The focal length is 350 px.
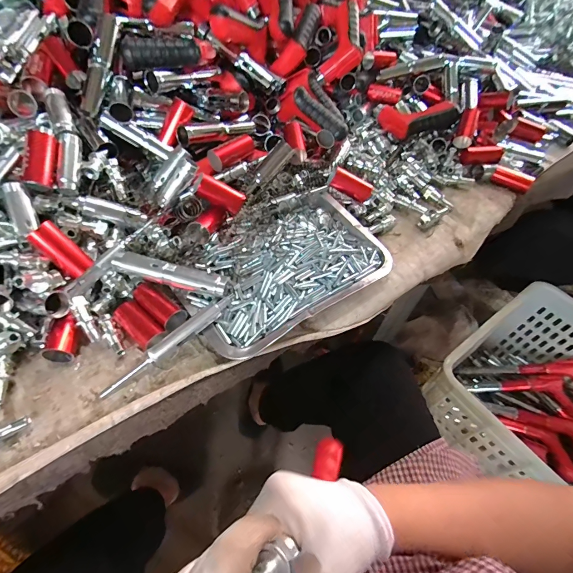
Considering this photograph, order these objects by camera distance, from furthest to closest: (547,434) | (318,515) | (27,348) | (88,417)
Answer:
(547,434) → (27,348) → (88,417) → (318,515)

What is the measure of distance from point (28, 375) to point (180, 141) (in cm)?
33.7

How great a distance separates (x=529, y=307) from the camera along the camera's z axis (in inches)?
35.68

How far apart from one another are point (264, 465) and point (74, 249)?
0.697 meters

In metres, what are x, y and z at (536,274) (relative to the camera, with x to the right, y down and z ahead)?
(0.728, -0.035, 1.009)

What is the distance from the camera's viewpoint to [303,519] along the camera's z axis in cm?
23.7

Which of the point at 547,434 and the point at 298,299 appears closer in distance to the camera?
the point at 298,299

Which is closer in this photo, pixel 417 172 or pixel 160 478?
pixel 417 172

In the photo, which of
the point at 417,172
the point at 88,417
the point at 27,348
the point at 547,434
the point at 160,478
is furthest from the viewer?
the point at 547,434

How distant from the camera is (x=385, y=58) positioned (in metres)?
0.687

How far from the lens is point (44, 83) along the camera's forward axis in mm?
430

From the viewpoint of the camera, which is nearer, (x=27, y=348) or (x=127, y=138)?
(x=27, y=348)

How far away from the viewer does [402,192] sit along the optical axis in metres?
0.563

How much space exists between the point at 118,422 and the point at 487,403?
37.30 inches

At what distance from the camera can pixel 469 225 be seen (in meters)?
0.544

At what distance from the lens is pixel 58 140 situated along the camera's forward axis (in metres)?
0.412

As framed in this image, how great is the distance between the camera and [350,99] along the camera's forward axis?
2.101ft

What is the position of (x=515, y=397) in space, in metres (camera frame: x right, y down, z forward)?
(0.629, 0.304, 0.951)

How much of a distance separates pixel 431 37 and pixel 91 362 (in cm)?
83.7

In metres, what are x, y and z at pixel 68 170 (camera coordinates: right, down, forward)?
(-0.258, -0.137, 0.410)

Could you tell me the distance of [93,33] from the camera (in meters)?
0.444

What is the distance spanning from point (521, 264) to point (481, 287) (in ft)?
0.516

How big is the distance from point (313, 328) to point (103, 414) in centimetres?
23.7
